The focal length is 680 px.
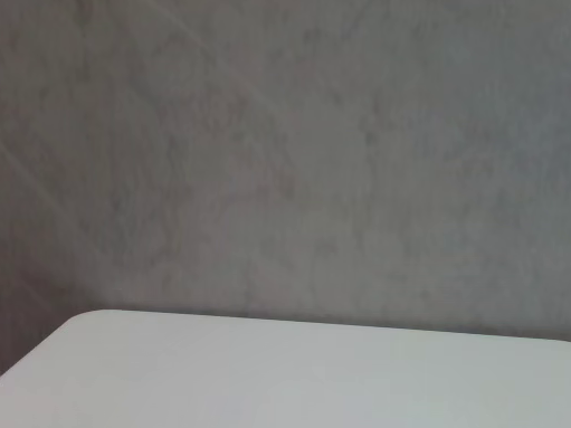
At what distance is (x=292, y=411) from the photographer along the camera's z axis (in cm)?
41.3

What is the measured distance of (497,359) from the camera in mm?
493

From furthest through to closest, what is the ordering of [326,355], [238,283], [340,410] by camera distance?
[238,283] → [326,355] → [340,410]

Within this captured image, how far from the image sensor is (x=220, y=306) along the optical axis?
562 millimetres

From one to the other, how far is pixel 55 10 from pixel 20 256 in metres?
0.201

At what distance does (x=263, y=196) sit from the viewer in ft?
1.727

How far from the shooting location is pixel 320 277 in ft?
1.781

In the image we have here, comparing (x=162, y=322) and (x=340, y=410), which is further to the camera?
(x=162, y=322)

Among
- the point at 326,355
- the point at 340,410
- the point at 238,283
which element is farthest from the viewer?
the point at 238,283

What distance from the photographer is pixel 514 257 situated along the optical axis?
1.700ft

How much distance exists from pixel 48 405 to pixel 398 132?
299 mm

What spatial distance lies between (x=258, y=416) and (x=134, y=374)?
0.099 m

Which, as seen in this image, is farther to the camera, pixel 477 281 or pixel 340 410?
pixel 477 281

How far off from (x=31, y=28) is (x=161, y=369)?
265 millimetres

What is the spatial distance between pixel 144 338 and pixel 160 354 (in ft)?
0.110

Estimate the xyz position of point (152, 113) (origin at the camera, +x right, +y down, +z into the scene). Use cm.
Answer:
(-10.0, -7.5, 51.7)

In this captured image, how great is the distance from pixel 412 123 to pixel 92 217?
10.32 inches

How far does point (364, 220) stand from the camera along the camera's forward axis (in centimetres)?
52.3

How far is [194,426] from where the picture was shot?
0.395 meters

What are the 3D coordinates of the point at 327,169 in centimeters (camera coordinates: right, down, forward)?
(3.2, -3.4, 51.3)

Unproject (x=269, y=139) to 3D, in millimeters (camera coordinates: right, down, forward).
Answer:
(-12, -56, 512)

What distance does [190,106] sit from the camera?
0.512 m
